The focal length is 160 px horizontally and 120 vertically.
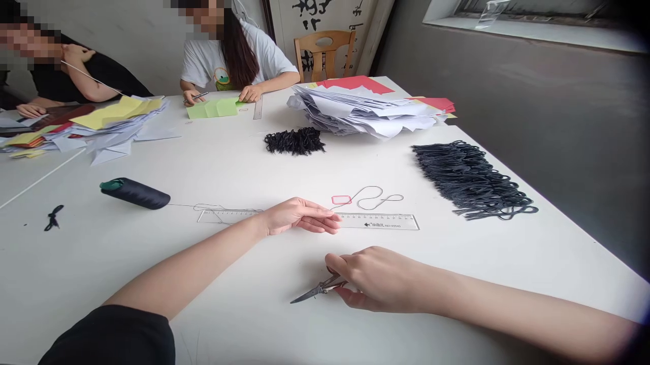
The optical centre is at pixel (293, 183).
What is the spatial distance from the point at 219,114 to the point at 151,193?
0.525 metres

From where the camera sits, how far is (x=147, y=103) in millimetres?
788

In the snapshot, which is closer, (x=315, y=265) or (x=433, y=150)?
(x=315, y=265)

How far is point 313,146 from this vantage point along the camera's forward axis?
0.431 m

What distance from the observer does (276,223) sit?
0.242m

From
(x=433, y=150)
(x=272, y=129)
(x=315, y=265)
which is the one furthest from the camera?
(x=272, y=129)

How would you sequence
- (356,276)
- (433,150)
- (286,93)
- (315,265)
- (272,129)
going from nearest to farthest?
(356,276) < (315,265) < (433,150) < (272,129) < (286,93)

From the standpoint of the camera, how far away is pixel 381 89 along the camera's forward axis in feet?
2.214

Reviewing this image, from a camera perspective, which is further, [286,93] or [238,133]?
[286,93]

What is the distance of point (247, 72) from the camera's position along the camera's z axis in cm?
78.7

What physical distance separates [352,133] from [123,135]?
86.2 cm

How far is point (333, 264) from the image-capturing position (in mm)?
209

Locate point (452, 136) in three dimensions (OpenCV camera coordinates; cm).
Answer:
(42.6, -16.8, 43.1)

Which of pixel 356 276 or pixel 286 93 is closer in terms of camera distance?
pixel 356 276

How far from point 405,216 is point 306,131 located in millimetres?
358

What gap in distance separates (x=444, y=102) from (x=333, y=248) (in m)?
0.764

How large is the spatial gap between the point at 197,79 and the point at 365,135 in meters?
1.016

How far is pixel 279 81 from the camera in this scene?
2.580ft

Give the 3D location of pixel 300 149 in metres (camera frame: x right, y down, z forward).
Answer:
(0.016, -0.121, 0.435)

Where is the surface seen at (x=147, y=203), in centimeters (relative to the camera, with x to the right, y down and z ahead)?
(-31.6, 5.6, 34.5)

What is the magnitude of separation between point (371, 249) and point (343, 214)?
106 millimetres

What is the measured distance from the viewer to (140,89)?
1.020 m

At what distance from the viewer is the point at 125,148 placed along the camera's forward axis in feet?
1.860
